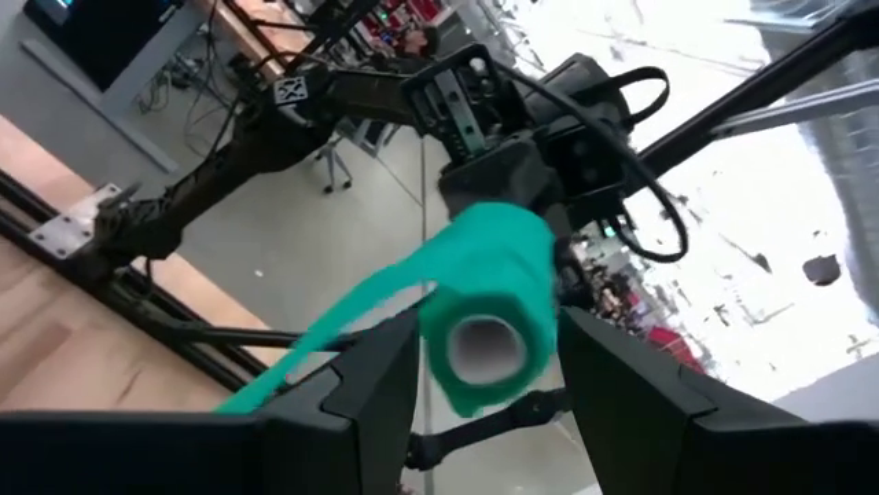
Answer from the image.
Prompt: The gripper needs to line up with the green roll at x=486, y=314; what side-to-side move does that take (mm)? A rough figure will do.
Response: right: 4

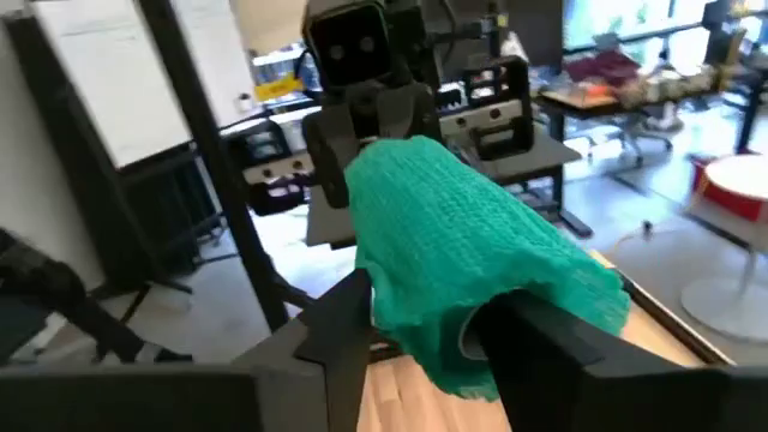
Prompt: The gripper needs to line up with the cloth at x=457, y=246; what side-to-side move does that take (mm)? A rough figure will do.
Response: right: 5

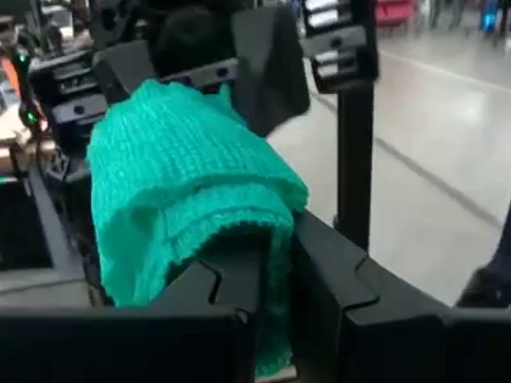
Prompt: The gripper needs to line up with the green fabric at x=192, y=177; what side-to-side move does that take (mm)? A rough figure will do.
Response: left: 18

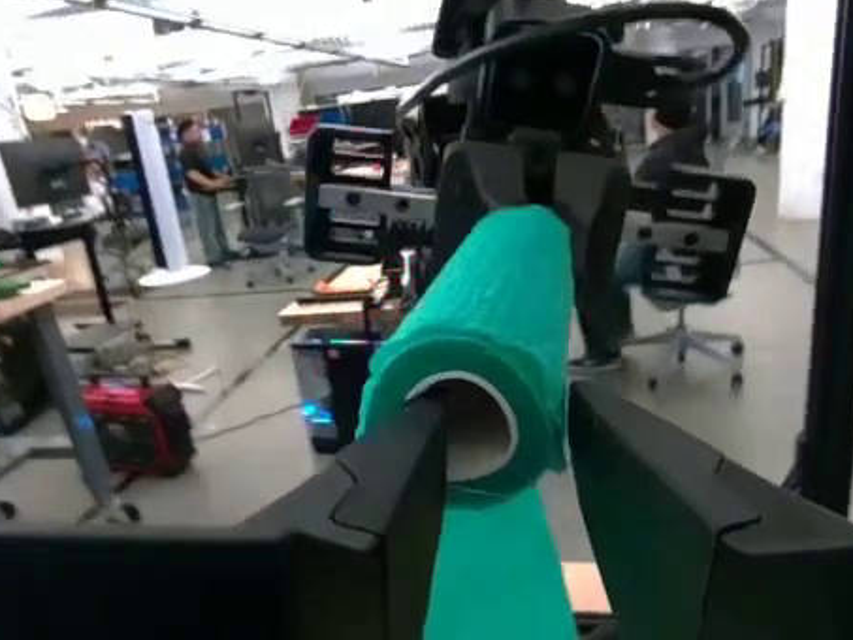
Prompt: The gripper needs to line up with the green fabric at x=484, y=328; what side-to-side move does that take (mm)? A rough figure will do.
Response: left: 4

